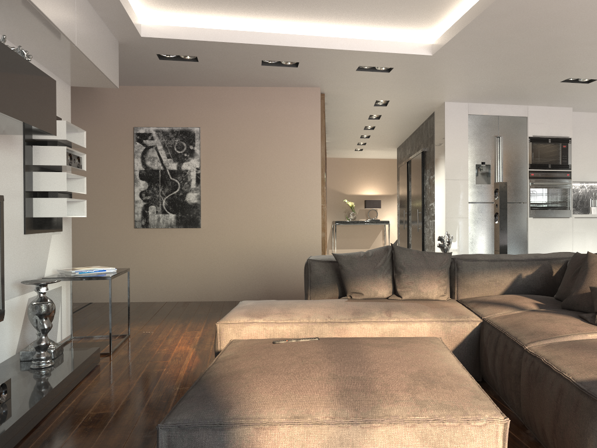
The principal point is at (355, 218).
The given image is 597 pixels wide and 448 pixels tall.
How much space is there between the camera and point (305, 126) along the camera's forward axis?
6.02 meters

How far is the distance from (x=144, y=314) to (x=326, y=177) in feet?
27.6

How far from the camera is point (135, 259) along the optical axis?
5939 mm

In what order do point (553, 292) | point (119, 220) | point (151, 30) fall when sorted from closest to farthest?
point (553, 292), point (151, 30), point (119, 220)

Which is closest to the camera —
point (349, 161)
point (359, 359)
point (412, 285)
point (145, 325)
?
point (359, 359)

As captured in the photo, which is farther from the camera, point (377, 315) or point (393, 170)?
point (393, 170)

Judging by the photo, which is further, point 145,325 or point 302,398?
point 145,325

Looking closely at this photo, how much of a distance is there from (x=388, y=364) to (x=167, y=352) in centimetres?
240

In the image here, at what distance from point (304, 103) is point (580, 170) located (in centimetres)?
422

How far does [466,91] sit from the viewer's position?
6.24m

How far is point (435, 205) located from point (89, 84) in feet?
15.4

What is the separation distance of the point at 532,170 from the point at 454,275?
389 cm

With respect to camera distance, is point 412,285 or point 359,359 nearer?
point 359,359

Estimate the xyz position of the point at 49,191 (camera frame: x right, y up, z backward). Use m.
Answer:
(-2.16, 0.19, -3.62)

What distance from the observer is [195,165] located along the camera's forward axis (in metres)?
5.93

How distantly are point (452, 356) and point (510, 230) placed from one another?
16.8 ft

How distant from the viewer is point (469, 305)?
342 cm

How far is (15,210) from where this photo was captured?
130 inches

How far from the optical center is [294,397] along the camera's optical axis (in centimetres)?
164

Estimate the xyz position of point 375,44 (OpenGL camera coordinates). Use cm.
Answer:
(19, 161, -473)

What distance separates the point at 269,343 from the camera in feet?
7.57

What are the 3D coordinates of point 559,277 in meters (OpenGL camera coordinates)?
(1.48, -0.42, -3.71)

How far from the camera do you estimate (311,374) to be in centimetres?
180
